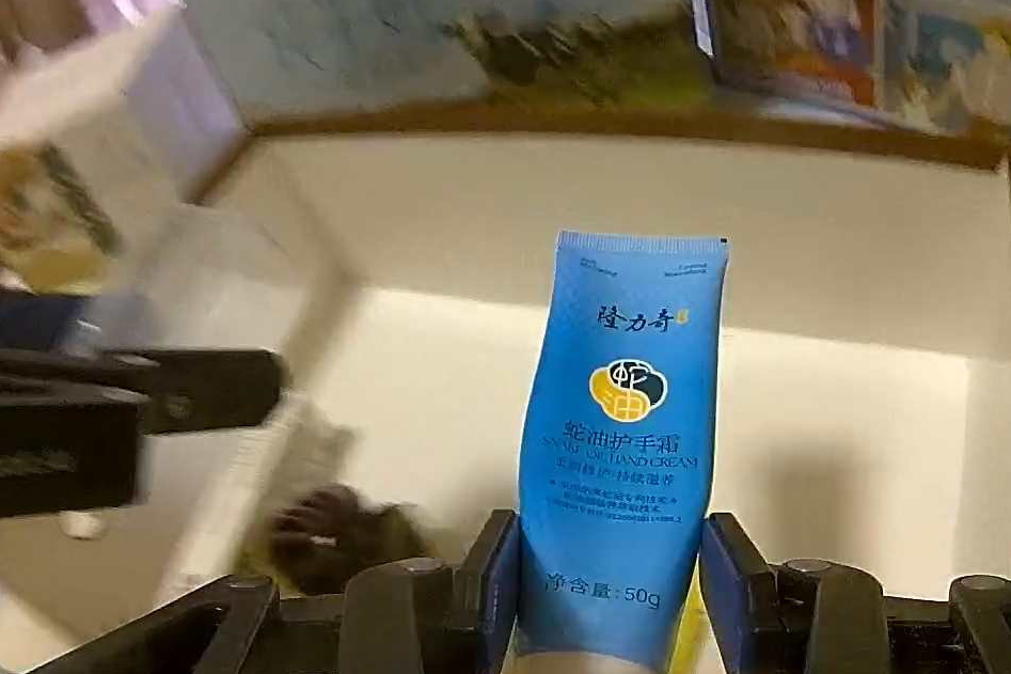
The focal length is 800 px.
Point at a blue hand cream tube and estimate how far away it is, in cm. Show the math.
Position in the image: (616, 456)
Opposite edges: (519, 486), (708, 499)
Apparent size = √((708 − 519)² + (499 − 486)²) = 189 px
Real size ≈ 3.4 cm
Distance from the camera = focal length × real size / apparent size = 800 × 3.4 / 189 = 14.4 cm
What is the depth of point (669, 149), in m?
0.29
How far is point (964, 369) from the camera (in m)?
0.32
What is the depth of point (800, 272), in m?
0.32
